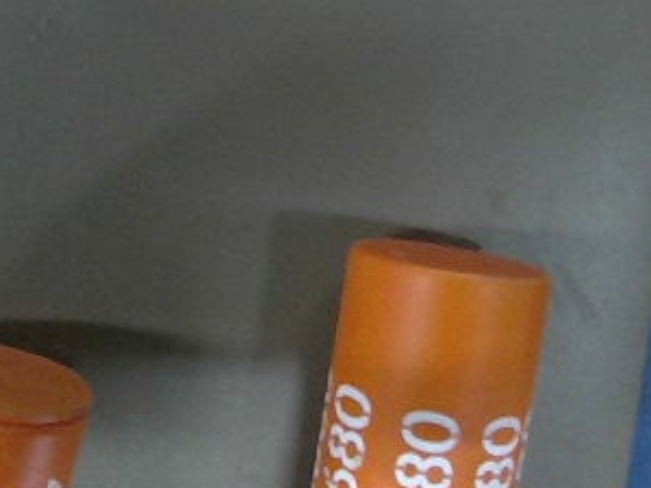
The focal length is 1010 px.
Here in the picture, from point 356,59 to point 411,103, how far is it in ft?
0.056

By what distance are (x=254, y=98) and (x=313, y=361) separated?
67mm

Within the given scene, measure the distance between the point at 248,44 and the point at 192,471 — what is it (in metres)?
0.106

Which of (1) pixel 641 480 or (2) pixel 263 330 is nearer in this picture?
(2) pixel 263 330

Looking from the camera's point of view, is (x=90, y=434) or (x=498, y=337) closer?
(x=498, y=337)

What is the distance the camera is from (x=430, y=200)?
0.819 feet

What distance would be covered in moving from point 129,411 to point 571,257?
0.117 m

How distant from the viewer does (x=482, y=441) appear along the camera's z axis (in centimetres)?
21.4

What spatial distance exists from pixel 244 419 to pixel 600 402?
0.299ft

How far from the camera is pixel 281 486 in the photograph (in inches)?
10.09

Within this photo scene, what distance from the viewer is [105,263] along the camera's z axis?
241 mm

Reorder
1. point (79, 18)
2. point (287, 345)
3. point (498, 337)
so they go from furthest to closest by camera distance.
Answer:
point (287, 345)
point (79, 18)
point (498, 337)

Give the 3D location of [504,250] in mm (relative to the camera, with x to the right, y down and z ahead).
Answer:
(44, 1, 254)

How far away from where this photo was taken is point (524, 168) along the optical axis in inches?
9.91

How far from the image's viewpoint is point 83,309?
242mm

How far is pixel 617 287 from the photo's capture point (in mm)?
260

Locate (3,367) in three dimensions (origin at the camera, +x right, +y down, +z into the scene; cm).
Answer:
(-7.2, 2.8, 22.4)

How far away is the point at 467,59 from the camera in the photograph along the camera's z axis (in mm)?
245

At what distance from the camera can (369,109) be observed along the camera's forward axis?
244mm

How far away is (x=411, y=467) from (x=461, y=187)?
7.2 cm

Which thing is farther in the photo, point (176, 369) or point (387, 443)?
point (176, 369)

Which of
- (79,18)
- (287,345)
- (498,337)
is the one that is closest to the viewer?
(498,337)

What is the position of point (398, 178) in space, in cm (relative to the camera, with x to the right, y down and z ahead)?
(1.8, -1.6, 24.8)
